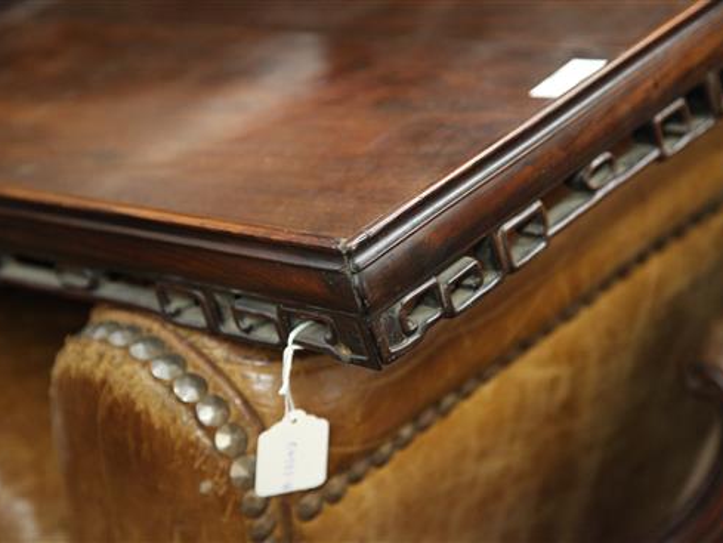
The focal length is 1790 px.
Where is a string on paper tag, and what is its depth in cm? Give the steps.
Position in the image: (292, 440)
Edges: (289, 491), (299, 324)
Apparent size = sqrt((299 - 289)^2 + (491 - 324)^2) = 167 px
Physical size ≈ 6.8 cm
Distance = focal length * physical size / apparent size = 1790 * 6.8 / 167 = 72.9 cm
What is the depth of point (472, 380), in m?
0.807
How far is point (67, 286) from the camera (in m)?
0.799
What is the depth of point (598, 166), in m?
0.757
